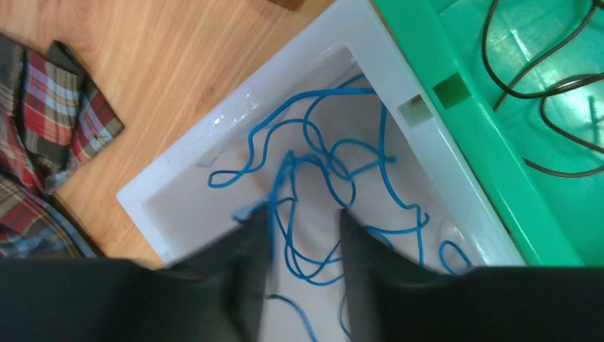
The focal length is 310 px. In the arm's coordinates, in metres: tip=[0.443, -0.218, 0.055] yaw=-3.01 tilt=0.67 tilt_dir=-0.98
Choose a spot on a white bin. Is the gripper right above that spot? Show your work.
White bin: pixel (179, 210)
Going straight down, the gripper lands at: (324, 192)
Error right in the image ≈ -0.048 m
Error up in the image ≈ 0.006 m (measured in the arm's xy plane; from this camera angle, the point appears below the landing spot)
Image right, in the arm's axes = (cos(yaw), sin(yaw)) = (cos(-3.01), sin(-3.01)) = (-0.991, -0.131)
Image up, in the arm's axes = (-sin(yaw), cos(yaw)) = (0.131, -0.991)
Move = error right · image right + error up · image up = -0.048 · (-0.991, -0.131) + 0.006 · (0.131, -0.991) = (0.048, 0.000) m
New position = tip + move = (0.443, -0.218) + (0.048, 0.000) = (0.491, -0.218) m
Distance to move = √(0.048² + 0.000²) = 0.048 m
Lined up (within 0.02 m)? 0.048 ≥ 0.02, so no
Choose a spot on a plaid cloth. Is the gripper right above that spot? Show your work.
Plaid cloth: pixel (59, 122)
Going straight down, the gripper lands at: (324, 192)
Error right in the image ≈ -0.194 m
Error up in the image ≈ 0.032 m
Image right, in the arm's axes = (cos(yaw), sin(yaw)) = (cos(-3.01), sin(-3.01)) = (-0.991, -0.131)
Image up, in the arm's axes = (-sin(yaw), cos(yaw)) = (0.131, -0.991)
Move = error right · image right + error up · image up = -0.194 · (-0.991, -0.131) + 0.032 · (0.131, -0.991) = (0.196, -0.006) m
New position = tip + move = (0.443, -0.218) + (0.196, -0.006) = (0.639, -0.224) m
Distance to move = √(0.196² + (-0.006)²) = 0.196 m
Lined up (within 0.02 m)? 0.196 ≥ 0.02, so no
